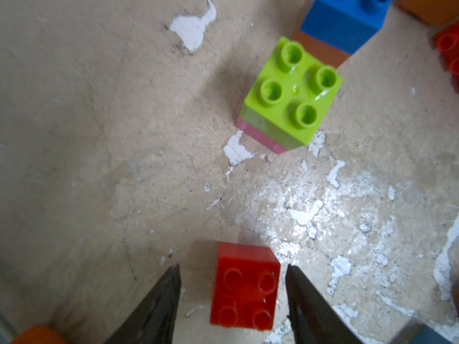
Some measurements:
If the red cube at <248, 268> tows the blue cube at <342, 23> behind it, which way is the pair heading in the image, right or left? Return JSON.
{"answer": "left"}
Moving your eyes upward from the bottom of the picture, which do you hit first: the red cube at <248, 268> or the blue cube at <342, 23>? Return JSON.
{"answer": "the red cube"}
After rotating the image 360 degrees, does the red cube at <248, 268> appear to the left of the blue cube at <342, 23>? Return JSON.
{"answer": "yes"}
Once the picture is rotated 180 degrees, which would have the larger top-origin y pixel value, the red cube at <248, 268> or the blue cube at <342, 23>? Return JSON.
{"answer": "the blue cube"}
